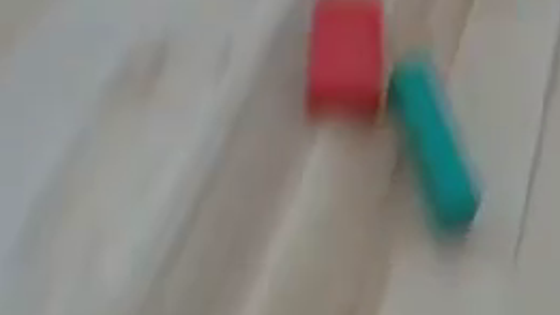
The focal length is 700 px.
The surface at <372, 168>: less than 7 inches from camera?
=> No
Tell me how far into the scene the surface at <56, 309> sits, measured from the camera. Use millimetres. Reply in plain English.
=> Relative to the camera, the surface at <56, 309> sits at a depth of 249 millimetres.
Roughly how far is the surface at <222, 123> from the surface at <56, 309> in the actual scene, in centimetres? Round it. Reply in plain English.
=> The distance separating the surface at <222, 123> and the surface at <56, 309> is roughly 10 centimetres.
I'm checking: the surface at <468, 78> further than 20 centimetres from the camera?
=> Yes
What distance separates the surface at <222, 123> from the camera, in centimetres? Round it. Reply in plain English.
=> From the lens, the surface at <222, 123> is about 30 centimetres away.
